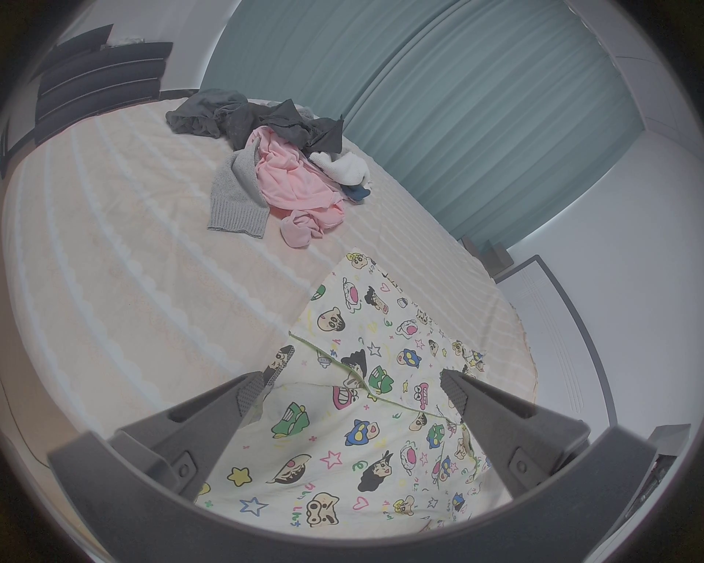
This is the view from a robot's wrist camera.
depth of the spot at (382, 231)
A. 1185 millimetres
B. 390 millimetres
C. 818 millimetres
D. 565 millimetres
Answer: D. 565 millimetres
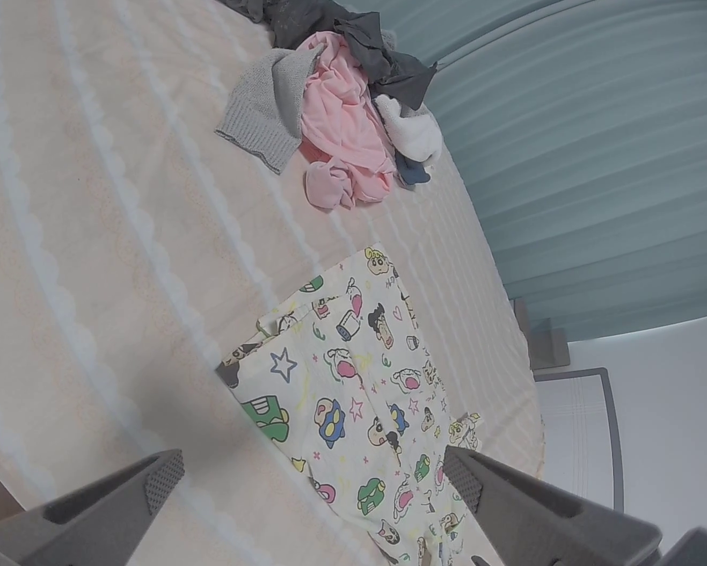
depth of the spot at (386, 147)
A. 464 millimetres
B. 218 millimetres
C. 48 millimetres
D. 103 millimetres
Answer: A. 464 millimetres
